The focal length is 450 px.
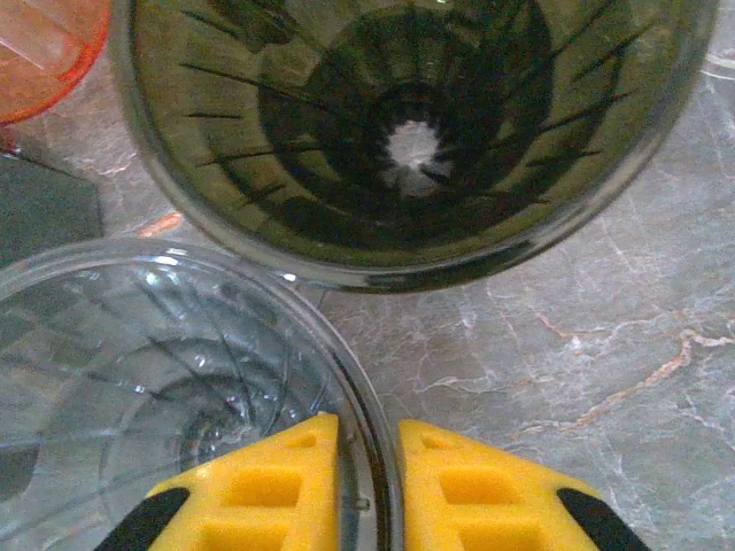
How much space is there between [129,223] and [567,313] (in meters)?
0.165

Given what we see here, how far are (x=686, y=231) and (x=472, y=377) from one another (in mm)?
83

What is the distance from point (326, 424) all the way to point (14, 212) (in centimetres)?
17.7

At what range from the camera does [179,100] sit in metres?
0.090

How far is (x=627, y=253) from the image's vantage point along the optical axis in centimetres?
14.6

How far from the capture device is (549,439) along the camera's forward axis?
14.6 centimetres

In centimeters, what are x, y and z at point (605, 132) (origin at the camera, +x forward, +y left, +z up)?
(7.8, -4.1, 2.4)

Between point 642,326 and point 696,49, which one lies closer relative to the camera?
point 696,49

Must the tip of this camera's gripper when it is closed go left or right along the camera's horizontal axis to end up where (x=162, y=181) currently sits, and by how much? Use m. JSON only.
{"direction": "left", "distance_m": 0.038}

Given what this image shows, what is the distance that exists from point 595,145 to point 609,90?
0.013 meters

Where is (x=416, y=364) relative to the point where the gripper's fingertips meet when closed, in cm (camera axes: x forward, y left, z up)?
(6.1, -1.5, 0.3)

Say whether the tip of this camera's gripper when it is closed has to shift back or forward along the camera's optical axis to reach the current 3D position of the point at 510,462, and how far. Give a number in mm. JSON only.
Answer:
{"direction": "back", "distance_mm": 22}

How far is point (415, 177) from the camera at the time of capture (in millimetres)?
153

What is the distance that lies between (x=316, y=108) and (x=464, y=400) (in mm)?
104

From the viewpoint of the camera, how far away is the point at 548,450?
146mm

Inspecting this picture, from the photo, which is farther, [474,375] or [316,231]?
[474,375]

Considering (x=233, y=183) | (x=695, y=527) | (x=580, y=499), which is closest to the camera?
(x=580, y=499)

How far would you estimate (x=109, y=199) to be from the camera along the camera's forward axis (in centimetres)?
17.6

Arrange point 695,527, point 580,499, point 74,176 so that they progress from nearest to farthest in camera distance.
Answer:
point 580,499, point 695,527, point 74,176

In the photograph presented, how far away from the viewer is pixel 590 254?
0.148 metres

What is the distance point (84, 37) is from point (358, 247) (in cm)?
17.0

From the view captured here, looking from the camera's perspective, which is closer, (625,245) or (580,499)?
(580,499)

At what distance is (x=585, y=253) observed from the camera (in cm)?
14.8

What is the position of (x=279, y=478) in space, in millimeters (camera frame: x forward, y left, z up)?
(71, 15, -33)

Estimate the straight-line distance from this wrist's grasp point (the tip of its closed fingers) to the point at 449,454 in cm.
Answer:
2.4

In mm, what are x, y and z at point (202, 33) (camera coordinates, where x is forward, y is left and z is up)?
(98, 37, 52)

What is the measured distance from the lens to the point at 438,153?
0.155 m
